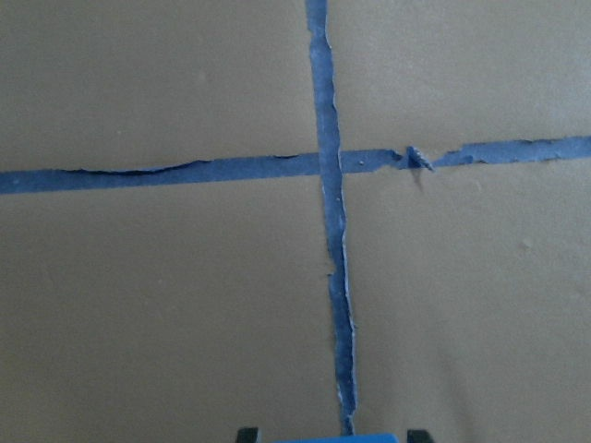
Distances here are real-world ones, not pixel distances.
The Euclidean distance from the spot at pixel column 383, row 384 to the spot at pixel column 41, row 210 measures 159 millimetres.
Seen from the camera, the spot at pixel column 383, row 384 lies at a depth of 173 millimetres.
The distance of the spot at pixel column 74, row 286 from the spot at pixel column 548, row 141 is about 212 millimetres.
